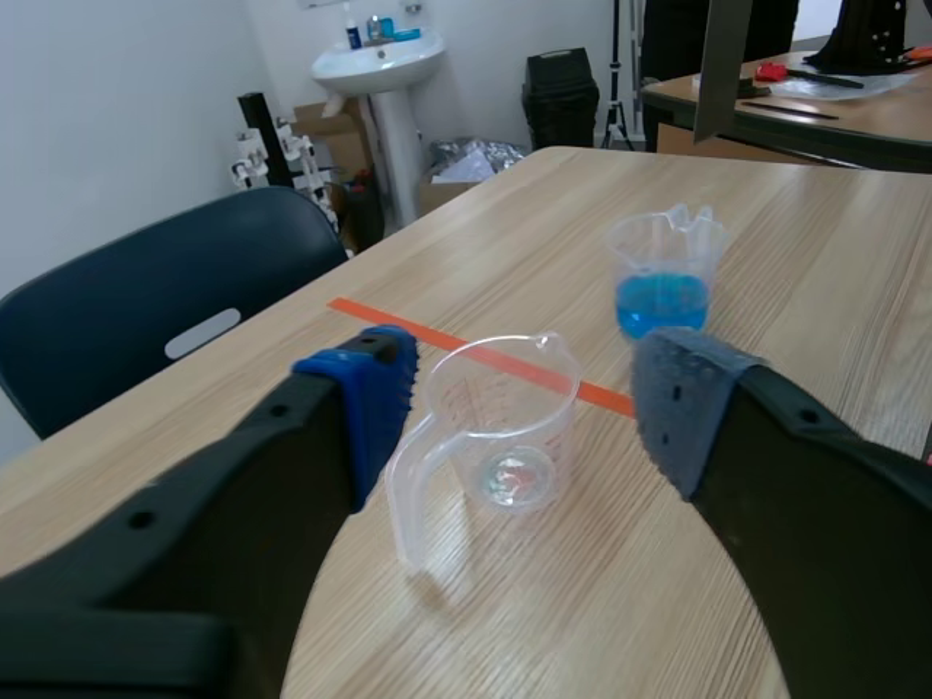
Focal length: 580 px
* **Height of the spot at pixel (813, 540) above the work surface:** 0.22 metres.
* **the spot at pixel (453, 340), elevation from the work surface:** 0.00 metres.
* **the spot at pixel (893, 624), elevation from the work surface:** 0.22 metres.
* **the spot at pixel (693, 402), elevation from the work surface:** 0.22 metres.
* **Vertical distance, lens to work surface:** 0.30 metres.
